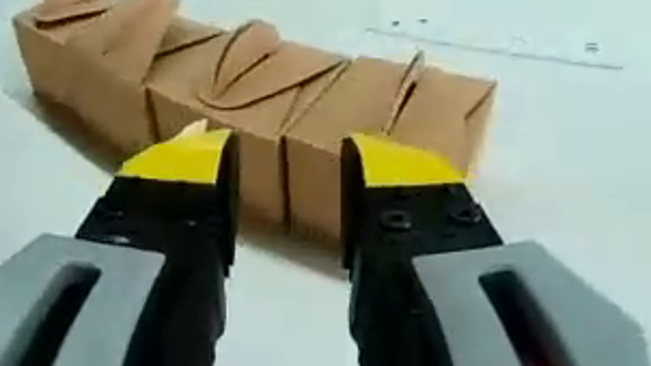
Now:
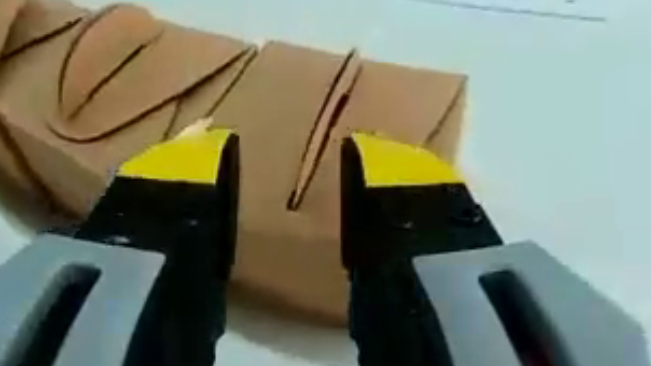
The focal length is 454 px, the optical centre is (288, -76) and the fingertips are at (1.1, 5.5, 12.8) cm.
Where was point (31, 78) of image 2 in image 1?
[183, 69]
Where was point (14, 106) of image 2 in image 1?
[169, 87]
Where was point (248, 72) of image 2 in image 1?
[345, 73]
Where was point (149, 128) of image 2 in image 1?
[278, 102]
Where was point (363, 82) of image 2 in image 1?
[425, 79]
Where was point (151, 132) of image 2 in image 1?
[278, 108]
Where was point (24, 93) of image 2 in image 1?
[178, 79]
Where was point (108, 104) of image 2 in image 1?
[248, 86]
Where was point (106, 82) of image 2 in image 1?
[245, 73]
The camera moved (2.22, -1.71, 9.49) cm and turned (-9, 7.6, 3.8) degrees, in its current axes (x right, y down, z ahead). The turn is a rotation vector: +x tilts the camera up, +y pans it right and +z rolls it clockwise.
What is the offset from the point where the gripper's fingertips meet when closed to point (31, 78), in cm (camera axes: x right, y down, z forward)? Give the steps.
Match in image 1: (183, 69)
Lens distortion: too large to triangulate
Depth ~ 18.3 cm
Right of the camera ~ -12.3 cm
Down from the camera ~ 7.4 cm
From the fingertips = (right, down, depth) - fingertips = (-12.3, 7.4, 18.3) - (1.1, 5.5, 12.8) = (-13.4, 1.9, 5.5) cm
Would the fingertips close on that exact spot? no
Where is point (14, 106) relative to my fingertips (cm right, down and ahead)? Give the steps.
Match in image 1: (169, 87)
Lens distortion: too large to triangulate
Depth ~ 16.7 cm
Right of the camera ~ -12.5 cm
Down from the camera ~ 8.3 cm
From the fingertips = (right, down, depth) - fingertips = (-12.5, 8.3, 16.7) - (1.1, 5.5, 12.8) = (-13.6, 2.8, 3.9) cm
Would the fingertips close on that exact spot? no
